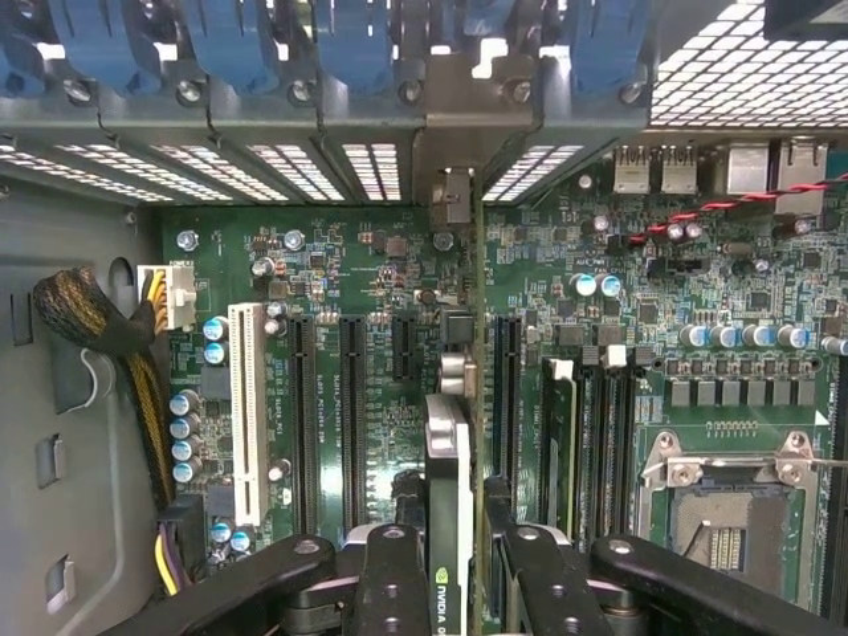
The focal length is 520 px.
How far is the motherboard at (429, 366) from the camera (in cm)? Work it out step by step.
Physical size ≈ 27.6 cm
Endpoints: (171, 348), (838, 397)
Size in the image = √((838 − 171)² + (397 − 348)²) = 669 px
Depth = focal length × physical size ÷ size in the image = 520 × 27.6 ÷ 669 = 21.5 cm
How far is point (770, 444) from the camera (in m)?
0.216
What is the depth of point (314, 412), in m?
0.211
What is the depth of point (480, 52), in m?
0.094
